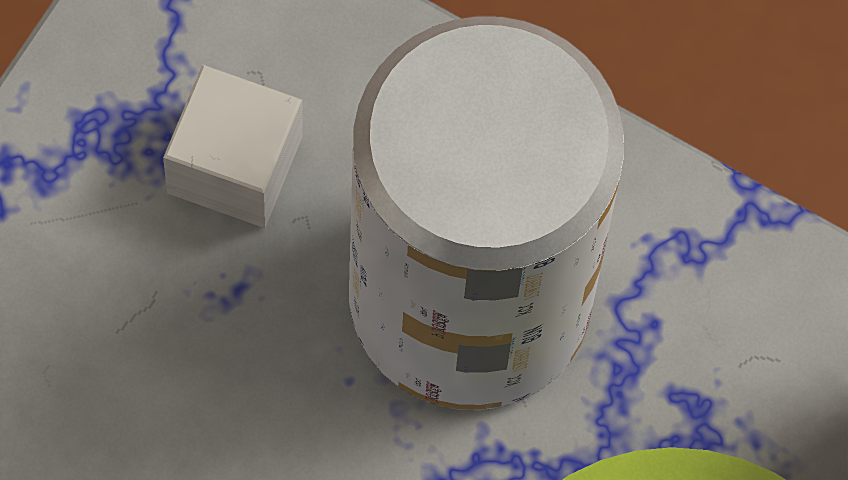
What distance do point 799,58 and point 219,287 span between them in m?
0.882

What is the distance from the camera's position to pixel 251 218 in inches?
40.83

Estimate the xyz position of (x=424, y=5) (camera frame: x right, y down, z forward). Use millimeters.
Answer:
(0, -66, 1065)

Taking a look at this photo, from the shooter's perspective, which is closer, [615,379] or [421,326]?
[421,326]

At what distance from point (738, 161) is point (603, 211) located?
94.4cm

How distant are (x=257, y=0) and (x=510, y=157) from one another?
0.547ft

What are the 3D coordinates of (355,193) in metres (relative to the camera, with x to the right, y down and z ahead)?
(-0.017, -0.011, 0.937)

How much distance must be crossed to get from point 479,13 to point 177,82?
83.4 cm

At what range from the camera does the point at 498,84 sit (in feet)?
3.038

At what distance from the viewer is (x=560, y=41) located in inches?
36.72

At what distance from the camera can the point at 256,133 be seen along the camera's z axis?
1020mm

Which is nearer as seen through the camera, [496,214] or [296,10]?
[496,214]

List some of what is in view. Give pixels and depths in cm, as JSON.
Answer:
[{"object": "block", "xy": [233, 146], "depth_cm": 101.8}]

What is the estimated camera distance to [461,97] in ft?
3.033

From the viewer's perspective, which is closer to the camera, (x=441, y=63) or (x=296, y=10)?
(x=441, y=63)

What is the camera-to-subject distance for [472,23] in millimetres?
932

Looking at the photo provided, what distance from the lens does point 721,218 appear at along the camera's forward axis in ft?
3.432

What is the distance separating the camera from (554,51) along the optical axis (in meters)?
0.929
